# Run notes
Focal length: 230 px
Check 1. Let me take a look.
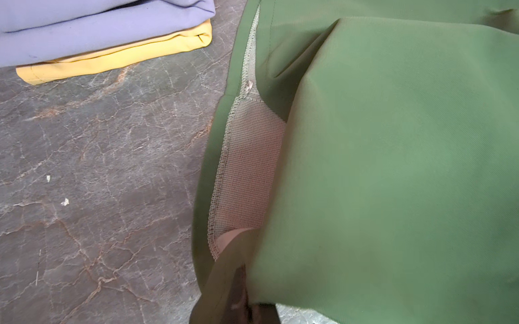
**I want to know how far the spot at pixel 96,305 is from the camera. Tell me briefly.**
17.7 cm.

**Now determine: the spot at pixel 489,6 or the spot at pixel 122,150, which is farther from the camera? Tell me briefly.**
The spot at pixel 489,6, by depth.

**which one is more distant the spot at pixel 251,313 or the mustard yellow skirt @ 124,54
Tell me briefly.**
The mustard yellow skirt @ 124,54, I'd say.

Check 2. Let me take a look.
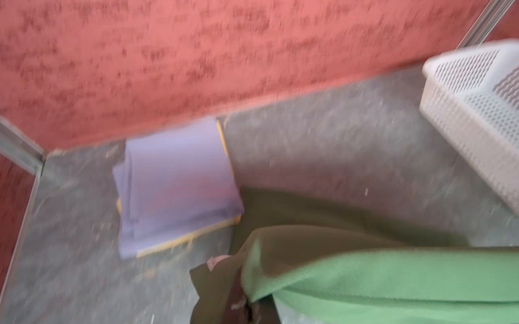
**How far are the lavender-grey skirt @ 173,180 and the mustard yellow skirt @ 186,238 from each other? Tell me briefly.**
Looks like 10.1 cm.

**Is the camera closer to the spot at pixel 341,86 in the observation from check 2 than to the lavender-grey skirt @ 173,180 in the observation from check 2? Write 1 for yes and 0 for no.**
0

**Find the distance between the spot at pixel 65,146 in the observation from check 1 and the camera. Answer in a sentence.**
The spot at pixel 65,146 in the observation from check 1 sits about 20.9 cm away.

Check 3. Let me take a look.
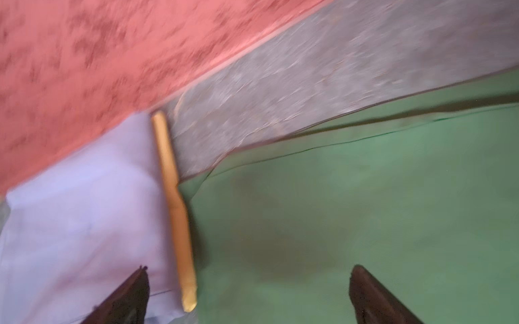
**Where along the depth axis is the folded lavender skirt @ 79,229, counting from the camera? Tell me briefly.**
Maybe 23.9 cm.

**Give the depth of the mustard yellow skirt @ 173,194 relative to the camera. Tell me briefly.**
I'd estimate 26.3 cm.

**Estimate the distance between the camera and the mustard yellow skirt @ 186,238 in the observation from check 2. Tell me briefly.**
It's 41.7 cm away.

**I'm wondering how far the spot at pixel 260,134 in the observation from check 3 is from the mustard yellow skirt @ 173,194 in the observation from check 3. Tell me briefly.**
About 12.3 cm, straight-line.

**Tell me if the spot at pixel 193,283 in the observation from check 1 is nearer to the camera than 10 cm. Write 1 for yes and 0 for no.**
0

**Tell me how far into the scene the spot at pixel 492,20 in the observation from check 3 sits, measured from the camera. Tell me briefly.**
I'd say 24.3 cm.

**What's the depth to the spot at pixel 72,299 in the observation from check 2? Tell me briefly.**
It's about 36.8 cm away.

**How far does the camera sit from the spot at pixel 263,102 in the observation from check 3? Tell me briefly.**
Roughly 29.4 cm from the viewpoint.

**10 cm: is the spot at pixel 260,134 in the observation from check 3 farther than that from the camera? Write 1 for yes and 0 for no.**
1

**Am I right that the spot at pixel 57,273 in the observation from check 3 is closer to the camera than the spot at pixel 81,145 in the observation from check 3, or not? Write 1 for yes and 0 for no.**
1

